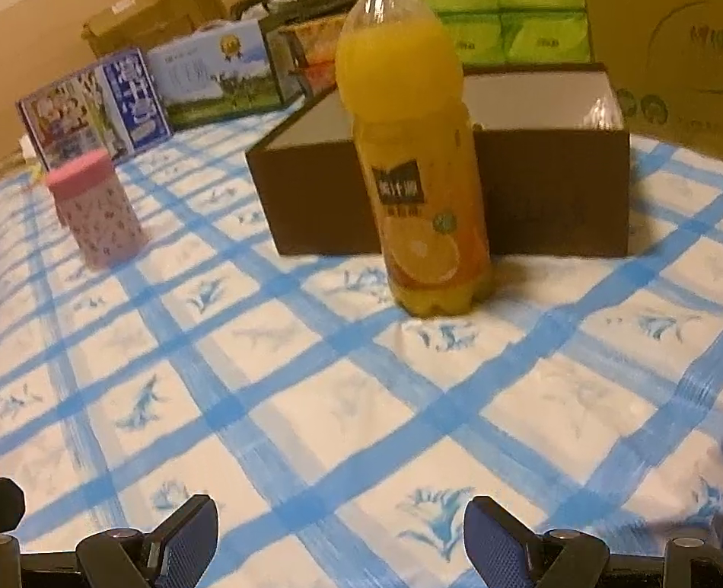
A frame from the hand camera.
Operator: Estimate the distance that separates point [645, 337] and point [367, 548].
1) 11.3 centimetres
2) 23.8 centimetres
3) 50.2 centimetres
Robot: 2)
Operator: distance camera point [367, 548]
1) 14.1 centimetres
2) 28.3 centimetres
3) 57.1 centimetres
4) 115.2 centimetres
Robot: 2)
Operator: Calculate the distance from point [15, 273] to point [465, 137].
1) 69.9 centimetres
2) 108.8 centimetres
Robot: 1)
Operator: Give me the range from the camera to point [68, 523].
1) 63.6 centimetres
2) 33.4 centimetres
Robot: 2)
